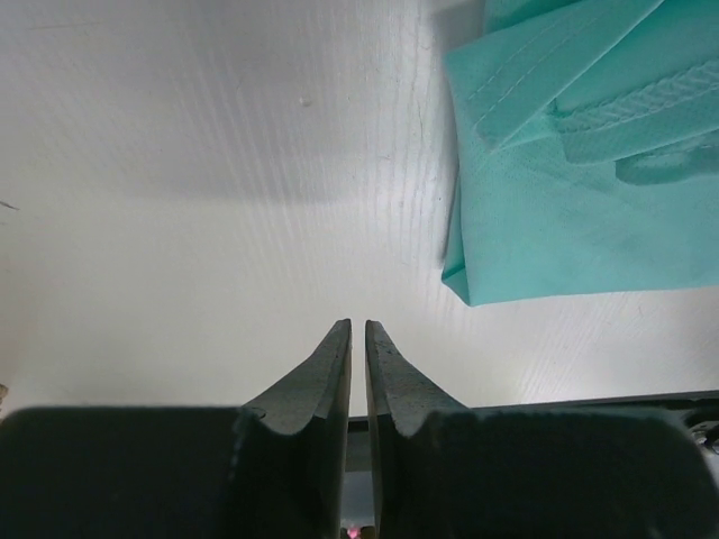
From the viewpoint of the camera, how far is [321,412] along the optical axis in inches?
3.04

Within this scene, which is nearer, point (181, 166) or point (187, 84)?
point (187, 84)

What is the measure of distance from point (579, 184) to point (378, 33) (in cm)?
10.0

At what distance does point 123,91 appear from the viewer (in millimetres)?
144

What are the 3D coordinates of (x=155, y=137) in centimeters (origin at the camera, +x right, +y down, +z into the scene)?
(-7.5, -5.0, 15.8)

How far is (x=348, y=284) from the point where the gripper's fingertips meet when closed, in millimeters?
86

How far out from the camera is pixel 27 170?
6.56 inches

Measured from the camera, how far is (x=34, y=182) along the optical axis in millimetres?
172

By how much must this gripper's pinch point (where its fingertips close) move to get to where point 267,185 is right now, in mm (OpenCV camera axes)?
(-36, -54, 29)

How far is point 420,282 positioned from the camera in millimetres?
235

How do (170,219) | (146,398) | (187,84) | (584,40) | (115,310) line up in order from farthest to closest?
(146,398) > (115,310) > (170,219) > (187,84) > (584,40)

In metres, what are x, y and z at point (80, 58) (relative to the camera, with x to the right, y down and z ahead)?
(-0.087, -0.067, 0.135)

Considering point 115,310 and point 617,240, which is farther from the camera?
point 115,310

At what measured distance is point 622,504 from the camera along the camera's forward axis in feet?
0.094

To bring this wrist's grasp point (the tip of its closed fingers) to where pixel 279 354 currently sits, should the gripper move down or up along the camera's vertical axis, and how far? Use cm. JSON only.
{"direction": "down", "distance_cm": 3.4}

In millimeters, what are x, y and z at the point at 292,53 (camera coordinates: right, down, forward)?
(-22, -70, 137)

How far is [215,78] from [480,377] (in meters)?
0.278

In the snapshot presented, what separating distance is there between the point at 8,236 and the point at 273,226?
11.8cm

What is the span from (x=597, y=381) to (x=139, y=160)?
0.357 meters

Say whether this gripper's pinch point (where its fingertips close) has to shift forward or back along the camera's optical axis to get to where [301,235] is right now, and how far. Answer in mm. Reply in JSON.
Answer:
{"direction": "forward", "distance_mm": 53}

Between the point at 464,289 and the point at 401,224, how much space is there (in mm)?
49

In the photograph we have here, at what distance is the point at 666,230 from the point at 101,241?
0.257 m

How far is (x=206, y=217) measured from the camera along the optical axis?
0.625 feet

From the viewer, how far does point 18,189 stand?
174 mm

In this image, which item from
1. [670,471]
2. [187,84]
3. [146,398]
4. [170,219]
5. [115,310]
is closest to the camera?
[670,471]

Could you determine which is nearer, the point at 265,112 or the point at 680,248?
the point at 265,112

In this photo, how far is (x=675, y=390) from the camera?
1.237 ft
